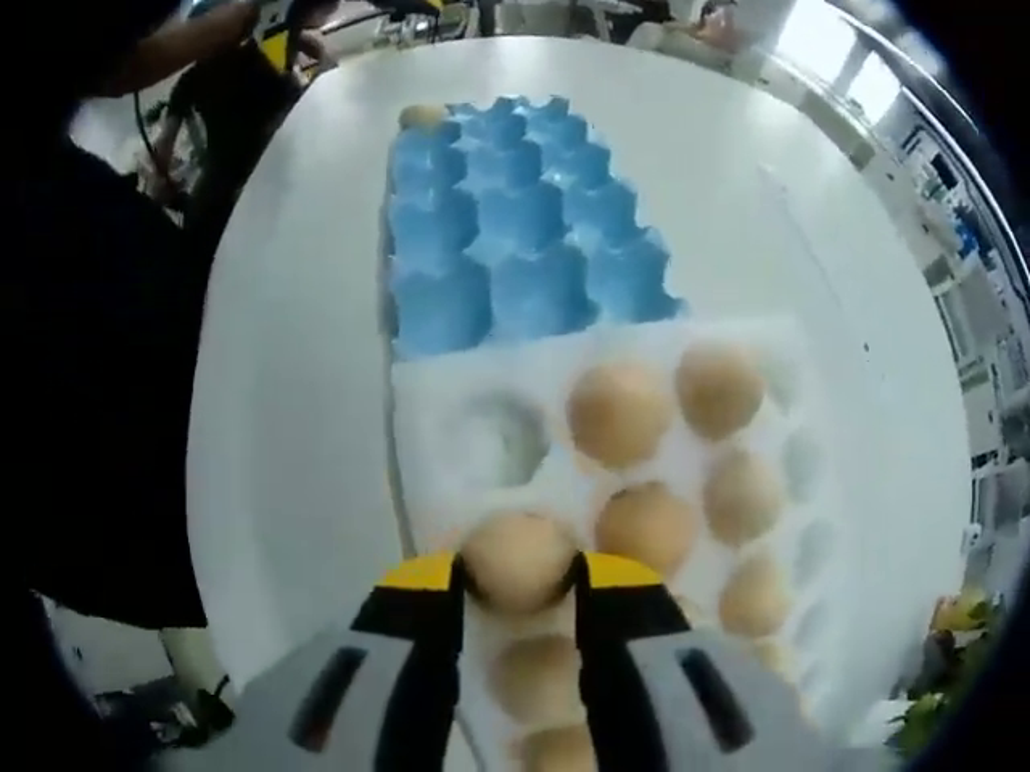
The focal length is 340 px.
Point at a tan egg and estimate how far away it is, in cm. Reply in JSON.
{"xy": [620, 410], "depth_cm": 12.4}
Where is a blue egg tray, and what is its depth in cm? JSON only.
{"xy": [517, 242], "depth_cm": 16.5}
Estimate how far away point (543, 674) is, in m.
0.100
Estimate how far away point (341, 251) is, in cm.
19.1
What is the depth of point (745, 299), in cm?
19.1
